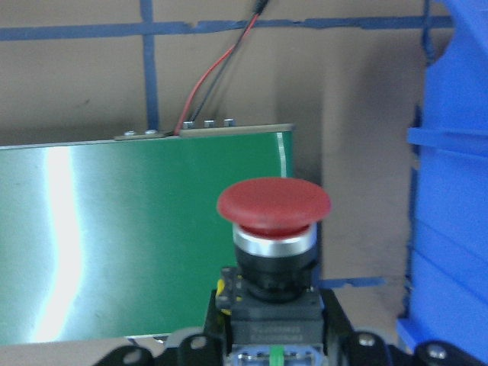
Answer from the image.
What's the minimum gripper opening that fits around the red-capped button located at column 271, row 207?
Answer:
I'd say 4.3 cm.
